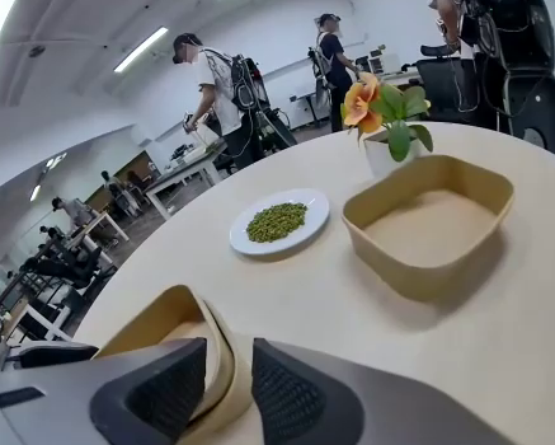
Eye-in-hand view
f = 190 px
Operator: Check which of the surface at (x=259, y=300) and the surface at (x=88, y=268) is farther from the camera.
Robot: surface at (x=88, y=268)
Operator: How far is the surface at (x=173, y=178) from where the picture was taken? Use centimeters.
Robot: 150.4
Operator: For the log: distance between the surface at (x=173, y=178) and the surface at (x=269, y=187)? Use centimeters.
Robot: 142.7
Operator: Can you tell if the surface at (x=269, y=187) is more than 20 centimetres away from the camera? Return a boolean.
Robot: true
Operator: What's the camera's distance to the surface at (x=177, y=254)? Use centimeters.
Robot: 33.6
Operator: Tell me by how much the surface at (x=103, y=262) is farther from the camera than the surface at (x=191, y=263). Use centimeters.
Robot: 190.2
